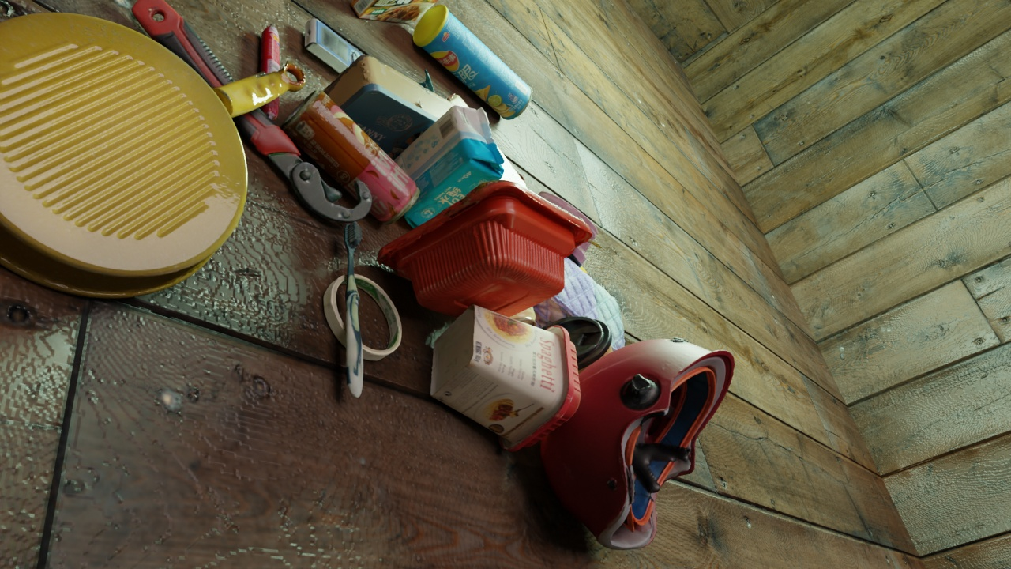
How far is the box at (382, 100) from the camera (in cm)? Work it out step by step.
Opposite edges: (354, 61), (424, 131)
True size across the line of sight ≈ 11.5 cm
Apparent size = √((424 − 354)² + (131 − 61)²) = 99 px
Focal length ≈ 720 px
Depth = focal length × true size / apparent size = 720 × 11.5 / 99 = 83.6 cm
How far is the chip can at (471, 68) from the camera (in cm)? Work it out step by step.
Opposite edges: (420, 17), (521, 113)
True size across the line of sight ≈ 22.2 cm
Apparent size = √((521 − 420)² + (113 − 17)²) = 139 px
Depth = focal length × true size / apparent size = 720 × 22.2 / 139 = 115.0 cm
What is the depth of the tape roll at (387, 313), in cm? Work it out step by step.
Opposite edges: (363, 276), (363, 359)
True size across the line of sight ≈ 7.8 cm
Apparent size = 359 − 276 = 83 px
Depth = focal length × true size / apparent size = 720 × 7.8 / 83 = 67.7 cm
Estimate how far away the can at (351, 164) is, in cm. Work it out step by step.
Opposite edges: (298, 106), (406, 212)
True size across the line of sight ≈ 15.7 cm
Apparent size = √((406 − 298)² + (212 − 106)²) = 151 px
Depth = focal length × true size / apparent size = 720 × 15.7 / 151 = 74.9 cm
